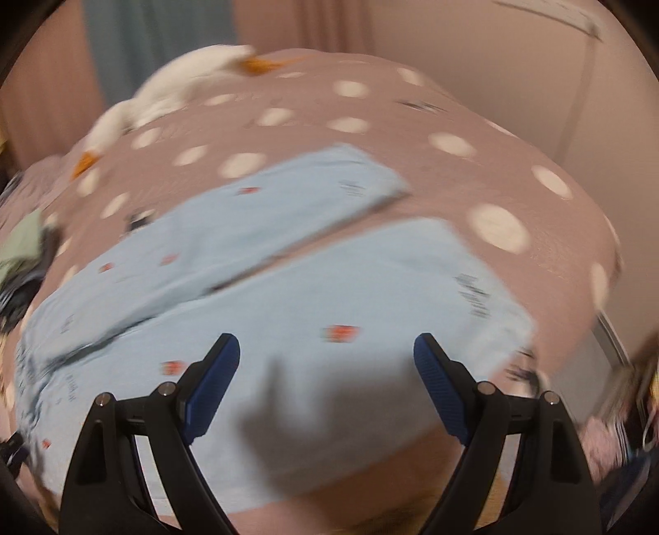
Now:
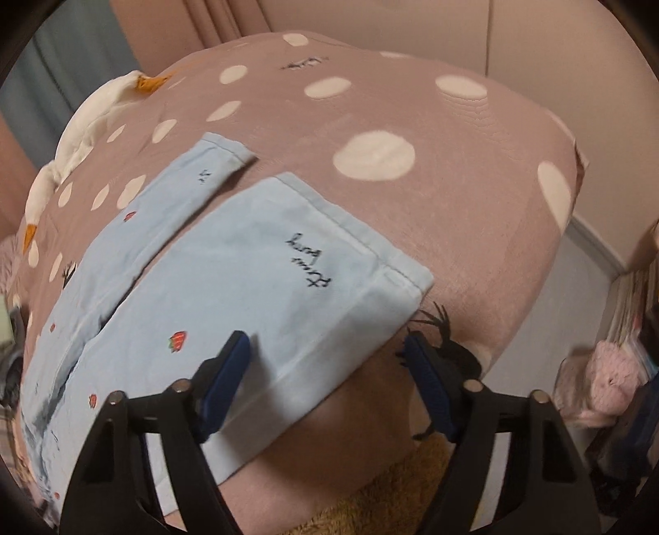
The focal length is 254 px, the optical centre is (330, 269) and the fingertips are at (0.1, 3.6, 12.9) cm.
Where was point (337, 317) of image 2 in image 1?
[490, 340]
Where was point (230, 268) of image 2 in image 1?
[406, 284]
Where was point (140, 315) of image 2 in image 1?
[286, 298]
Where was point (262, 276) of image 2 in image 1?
[437, 299]
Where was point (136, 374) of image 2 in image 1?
[274, 356]
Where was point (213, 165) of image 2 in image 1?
[366, 182]
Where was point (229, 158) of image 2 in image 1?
[386, 183]
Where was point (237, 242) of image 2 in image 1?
[413, 264]
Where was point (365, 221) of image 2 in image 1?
[500, 278]
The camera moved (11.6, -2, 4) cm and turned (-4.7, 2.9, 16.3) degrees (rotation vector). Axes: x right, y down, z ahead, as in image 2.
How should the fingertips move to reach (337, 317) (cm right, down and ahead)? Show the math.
Match in image 1: (490, 340)
Lens distortion: too large to triangulate
Depth by eye ≈ 13.2 cm
Right of the camera = (x - centre x) · depth / focal length = (337 - 330) · 13.2 / 254 = 0.4 cm
Down from the camera = (y - centre y) · depth / focal length = (317 - 269) · 13.2 / 254 = 2.5 cm
Offset = (right, down, depth) - fingertips = (0.4, 2.5, 13.2) - (0.1, 3.6, 12.9) = (0.3, -1.1, 0.3) cm
Between the fingers? maybe
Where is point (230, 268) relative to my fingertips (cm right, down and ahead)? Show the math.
Match in image 1: (406, 284)
Lens distortion: small
Corrected for the turn = (406, 284) rotated by (4.7, -2.9, -16.3) degrees = (391, 243)
Shift in x = 391 - 230 = 161 px
Pixels from centre = 391 - 330 = 61 px
Depth = (focal length · move right - pixels from centre · move ahead) / shift = (254 · 11.6 - 61 · 4) / 161 = (2946.4 - 244) / 161 = 2702.4 / 161 = 16.8 cm
Right of the camera ≈ -7.0 cm
Down from the camera ≈ -0.1 cm
Offset = (right, down, depth) - fingertips = (-7.0, -0.1, 16.8) - (0.1, 3.6, 12.9) = (-7.1, -3.7, 3.9) cm
Between the fingers? no
